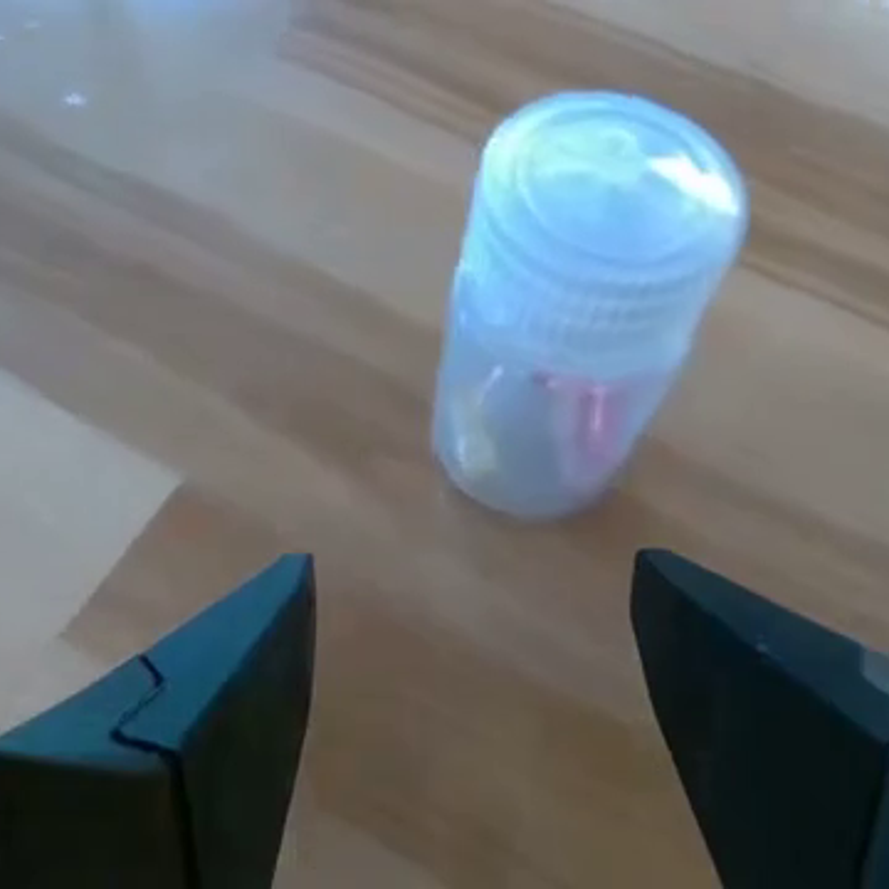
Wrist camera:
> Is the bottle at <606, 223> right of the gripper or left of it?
right
